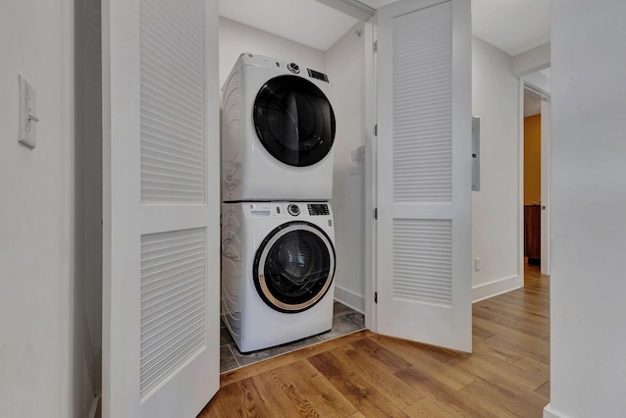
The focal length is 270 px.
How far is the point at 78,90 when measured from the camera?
84 cm

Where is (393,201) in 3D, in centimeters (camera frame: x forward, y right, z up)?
(186, 56, 5)

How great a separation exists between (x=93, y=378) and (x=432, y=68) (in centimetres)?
239

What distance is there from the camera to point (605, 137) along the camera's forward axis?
930mm

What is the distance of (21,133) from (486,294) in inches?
127

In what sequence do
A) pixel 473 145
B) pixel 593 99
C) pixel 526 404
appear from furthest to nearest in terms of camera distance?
pixel 473 145 > pixel 526 404 > pixel 593 99

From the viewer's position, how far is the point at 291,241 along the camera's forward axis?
1.70m

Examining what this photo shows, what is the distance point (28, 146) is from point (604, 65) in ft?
5.49

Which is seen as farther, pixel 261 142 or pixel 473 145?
pixel 473 145

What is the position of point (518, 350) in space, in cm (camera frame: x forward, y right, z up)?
(167, 128, -88)

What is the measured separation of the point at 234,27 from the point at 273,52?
1.24 feet

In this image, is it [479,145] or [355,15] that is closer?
[355,15]

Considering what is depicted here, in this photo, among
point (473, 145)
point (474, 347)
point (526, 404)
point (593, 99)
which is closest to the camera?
point (593, 99)

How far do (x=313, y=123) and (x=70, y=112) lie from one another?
1.26 m

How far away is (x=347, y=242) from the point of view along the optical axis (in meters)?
2.49

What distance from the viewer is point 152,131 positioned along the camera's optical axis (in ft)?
3.08

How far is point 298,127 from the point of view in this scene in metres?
1.72

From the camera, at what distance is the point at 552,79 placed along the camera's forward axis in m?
1.05

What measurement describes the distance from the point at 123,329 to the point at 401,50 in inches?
83.7

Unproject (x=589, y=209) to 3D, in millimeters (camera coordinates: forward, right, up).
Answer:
(966, 998, -1)

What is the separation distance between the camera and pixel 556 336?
104 cm

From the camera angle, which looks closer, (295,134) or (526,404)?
(526,404)

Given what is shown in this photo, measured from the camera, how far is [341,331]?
193 centimetres
